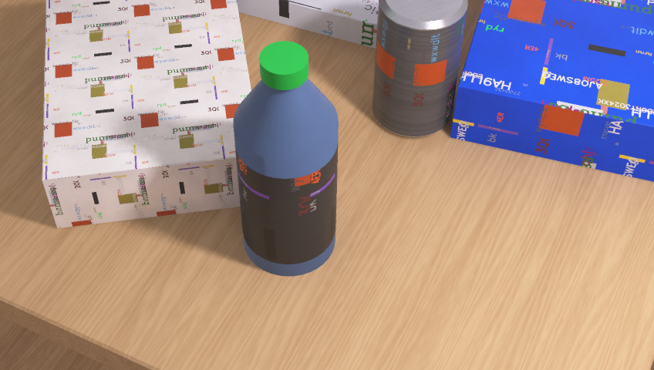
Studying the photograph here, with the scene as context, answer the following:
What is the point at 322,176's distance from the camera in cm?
66.8

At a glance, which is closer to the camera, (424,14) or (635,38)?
(424,14)

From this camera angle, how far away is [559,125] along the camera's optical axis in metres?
0.782

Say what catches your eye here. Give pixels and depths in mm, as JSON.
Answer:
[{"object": "can", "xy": [417, 64], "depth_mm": 761}, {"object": "bottle", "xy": [287, 165], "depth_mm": 645}]

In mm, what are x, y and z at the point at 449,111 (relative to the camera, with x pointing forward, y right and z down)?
(821, 98, -59)

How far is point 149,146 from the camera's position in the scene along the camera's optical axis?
2.430ft

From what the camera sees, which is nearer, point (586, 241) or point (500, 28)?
point (586, 241)

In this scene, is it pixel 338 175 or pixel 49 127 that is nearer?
pixel 49 127

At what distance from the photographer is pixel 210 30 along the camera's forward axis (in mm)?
823

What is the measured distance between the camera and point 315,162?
0.651 m

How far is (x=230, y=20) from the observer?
0.831 meters

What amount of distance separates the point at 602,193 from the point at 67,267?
1.341ft

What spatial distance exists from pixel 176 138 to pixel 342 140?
5.74 inches

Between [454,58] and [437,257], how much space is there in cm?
15.2

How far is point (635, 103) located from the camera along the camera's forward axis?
771 mm

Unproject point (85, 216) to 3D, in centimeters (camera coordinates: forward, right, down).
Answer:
(75.8, -17.9, 2.3)

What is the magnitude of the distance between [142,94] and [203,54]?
6.2 centimetres

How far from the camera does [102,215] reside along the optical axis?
2.493 feet
